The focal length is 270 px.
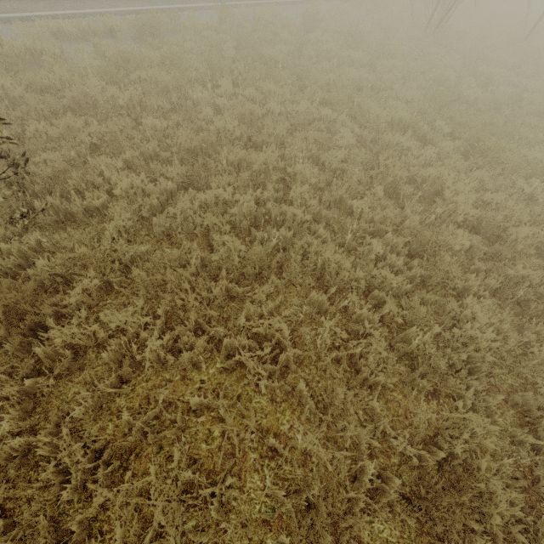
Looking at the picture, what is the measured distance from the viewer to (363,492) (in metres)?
2.72

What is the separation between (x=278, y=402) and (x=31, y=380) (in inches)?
99.8

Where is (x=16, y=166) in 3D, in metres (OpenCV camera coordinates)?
(-3.75, -1.55, 3.99)

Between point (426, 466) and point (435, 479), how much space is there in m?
0.17

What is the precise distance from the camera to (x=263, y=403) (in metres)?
3.10

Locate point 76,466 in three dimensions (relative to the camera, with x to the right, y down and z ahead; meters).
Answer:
(-1.86, 1.85, 2.59)

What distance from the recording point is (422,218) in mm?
4980

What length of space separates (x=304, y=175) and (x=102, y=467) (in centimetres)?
482

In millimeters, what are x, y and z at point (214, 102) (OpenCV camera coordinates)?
(-1412, -4174, 6695)

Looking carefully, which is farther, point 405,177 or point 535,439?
point 405,177

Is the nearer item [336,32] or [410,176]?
[410,176]

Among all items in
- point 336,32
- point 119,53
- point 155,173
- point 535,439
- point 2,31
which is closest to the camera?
point 535,439

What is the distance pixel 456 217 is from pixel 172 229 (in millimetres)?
4910

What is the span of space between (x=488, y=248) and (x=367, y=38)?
34.8 ft

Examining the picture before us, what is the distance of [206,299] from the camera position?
3627mm

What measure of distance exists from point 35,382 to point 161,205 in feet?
10.1

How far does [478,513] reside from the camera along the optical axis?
2.59 m

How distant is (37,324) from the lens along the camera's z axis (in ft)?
10.5

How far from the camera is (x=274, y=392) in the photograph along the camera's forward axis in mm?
3178

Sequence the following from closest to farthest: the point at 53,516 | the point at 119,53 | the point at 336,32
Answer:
1. the point at 53,516
2. the point at 119,53
3. the point at 336,32

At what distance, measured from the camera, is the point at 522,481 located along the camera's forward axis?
2.68 meters

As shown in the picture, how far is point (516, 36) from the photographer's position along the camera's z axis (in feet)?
46.5

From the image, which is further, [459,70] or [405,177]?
[459,70]
